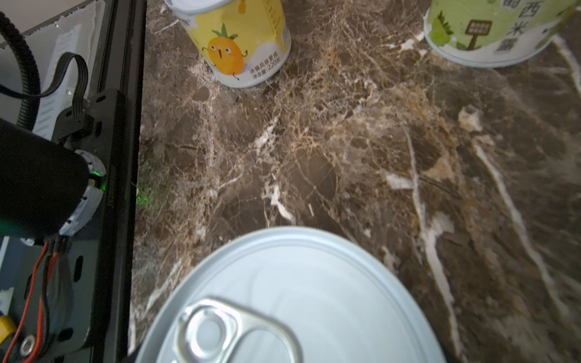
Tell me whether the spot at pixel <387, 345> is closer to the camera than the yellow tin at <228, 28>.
yep

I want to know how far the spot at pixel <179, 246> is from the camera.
The camera is 15.2 cm from the spot at pixel <179, 246>.

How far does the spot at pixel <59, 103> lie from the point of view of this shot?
Depth: 23.5 cm.

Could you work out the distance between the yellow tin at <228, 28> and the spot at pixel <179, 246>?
About 13.7 cm.

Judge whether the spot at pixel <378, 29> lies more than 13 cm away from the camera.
yep

